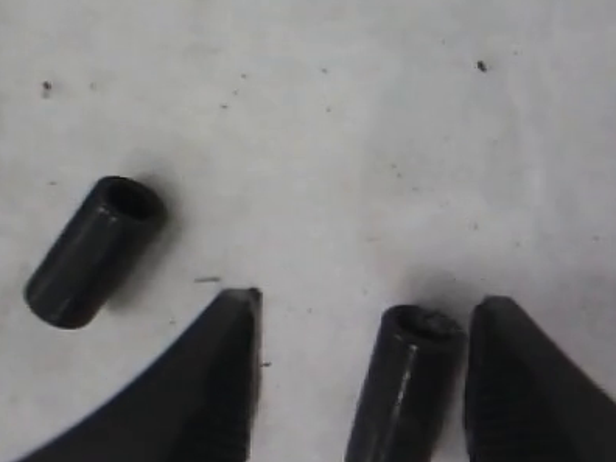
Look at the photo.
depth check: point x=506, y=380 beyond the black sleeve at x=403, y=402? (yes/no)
no
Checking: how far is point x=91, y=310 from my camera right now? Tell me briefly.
Close to 18.9 centimeters.
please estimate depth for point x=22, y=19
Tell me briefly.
19.0 centimeters, roughly.
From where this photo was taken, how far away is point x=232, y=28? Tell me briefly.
The camera is 16.8 centimeters from point x=232, y=28.
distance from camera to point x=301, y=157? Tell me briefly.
The depth is 16.8 centimeters.
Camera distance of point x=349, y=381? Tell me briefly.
17.5 centimeters or so.
